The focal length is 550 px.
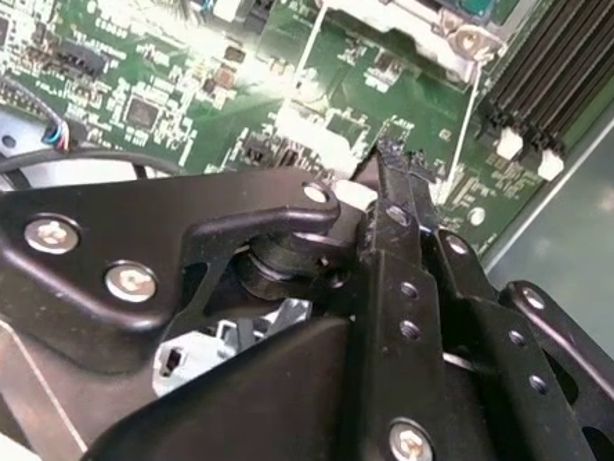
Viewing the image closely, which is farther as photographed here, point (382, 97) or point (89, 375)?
point (382, 97)

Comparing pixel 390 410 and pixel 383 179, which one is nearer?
pixel 390 410

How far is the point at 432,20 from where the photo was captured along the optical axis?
0.614 feet

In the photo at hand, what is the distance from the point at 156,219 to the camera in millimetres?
86

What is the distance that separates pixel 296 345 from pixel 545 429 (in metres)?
0.036

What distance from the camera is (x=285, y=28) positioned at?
199 mm

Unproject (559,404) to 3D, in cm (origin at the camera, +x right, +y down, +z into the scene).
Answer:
(3.8, 2.6, 8.1)

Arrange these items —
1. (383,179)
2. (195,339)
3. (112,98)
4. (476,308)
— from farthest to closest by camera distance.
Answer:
1. (112,98)
2. (195,339)
3. (383,179)
4. (476,308)

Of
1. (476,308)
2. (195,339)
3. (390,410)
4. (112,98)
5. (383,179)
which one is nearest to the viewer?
(390,410)

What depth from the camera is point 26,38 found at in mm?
205

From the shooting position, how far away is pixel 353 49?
201 millimetres

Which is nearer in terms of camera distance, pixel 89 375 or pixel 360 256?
pixel 89 375

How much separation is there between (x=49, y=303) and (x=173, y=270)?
16 mm

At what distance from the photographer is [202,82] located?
212 mm

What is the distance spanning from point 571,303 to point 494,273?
54 mm

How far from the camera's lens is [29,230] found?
0.072 m

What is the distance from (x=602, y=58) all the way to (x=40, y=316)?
0.675 ft

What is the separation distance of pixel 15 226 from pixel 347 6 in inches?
5.54

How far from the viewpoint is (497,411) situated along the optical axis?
0.080m

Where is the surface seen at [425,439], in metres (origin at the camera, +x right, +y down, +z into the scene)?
(0.014, 0.025, 0.064)

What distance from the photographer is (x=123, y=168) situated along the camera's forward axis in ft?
0.821

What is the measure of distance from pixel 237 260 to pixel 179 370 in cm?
8.7

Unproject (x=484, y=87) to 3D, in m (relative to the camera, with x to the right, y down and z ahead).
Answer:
(0.069, -0.056, 0.207)
